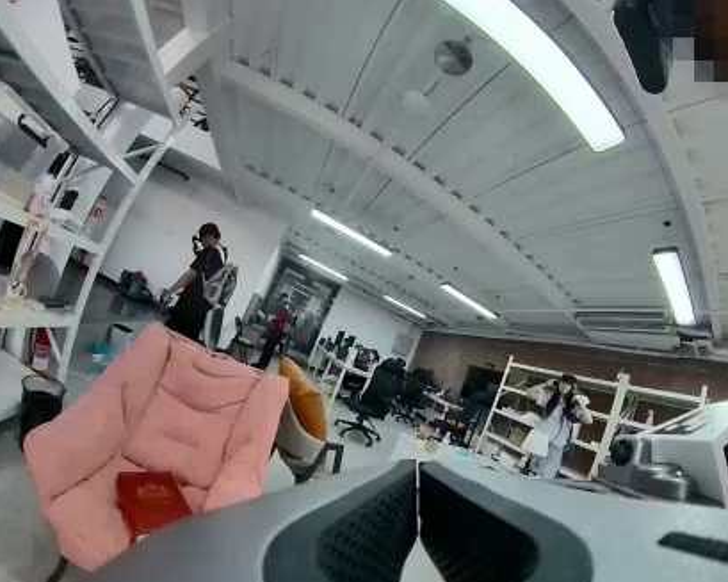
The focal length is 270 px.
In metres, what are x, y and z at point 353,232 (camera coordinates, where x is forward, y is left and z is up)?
(3.598, 0.148, 0.774)

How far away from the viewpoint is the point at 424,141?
2.178 meters

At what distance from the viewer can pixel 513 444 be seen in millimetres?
3188

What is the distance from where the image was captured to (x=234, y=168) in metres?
3.898

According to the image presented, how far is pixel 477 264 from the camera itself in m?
3.693

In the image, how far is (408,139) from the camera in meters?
2.241

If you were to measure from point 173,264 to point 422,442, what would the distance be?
496.0 cm

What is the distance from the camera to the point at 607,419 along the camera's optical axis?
2.121m

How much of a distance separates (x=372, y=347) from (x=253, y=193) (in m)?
3.498

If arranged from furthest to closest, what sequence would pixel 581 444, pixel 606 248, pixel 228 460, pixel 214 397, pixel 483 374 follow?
pixel 483 374 → pixel 581 444 → pixel 606 248 → pixel 214 397 → pixel 228 460

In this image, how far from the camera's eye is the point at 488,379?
4223 mm

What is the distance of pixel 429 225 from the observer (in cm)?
338.8

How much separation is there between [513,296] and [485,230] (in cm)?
180.3

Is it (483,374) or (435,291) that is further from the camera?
(435,291)

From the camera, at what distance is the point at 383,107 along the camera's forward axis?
2037 millimetres

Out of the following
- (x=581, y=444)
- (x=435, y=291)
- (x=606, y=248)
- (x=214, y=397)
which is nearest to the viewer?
(x=214, y=397)

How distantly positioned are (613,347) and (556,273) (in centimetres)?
158.9

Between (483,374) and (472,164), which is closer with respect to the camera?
(472,164)

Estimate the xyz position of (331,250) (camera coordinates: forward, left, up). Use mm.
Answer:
(5235, 613, 781)

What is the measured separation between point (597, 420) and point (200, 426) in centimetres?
404.3

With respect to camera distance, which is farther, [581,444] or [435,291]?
[435,291]

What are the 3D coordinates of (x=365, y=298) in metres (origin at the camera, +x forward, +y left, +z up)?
(5.101, -0.028, -0.130)

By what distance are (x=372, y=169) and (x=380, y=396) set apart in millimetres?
2830
